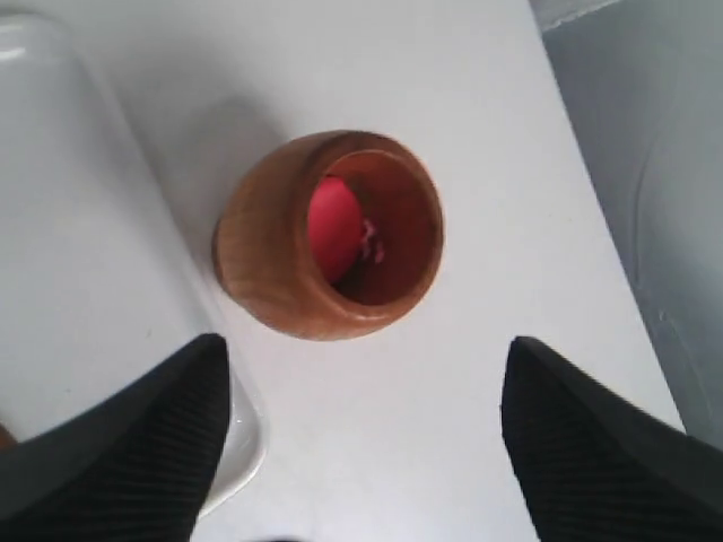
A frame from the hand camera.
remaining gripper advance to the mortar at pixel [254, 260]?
13.6 centimetres.

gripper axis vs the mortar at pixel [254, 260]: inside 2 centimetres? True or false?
False.

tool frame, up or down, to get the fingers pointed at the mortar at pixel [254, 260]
Down.

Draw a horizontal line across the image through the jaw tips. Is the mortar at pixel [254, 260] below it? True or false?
False.

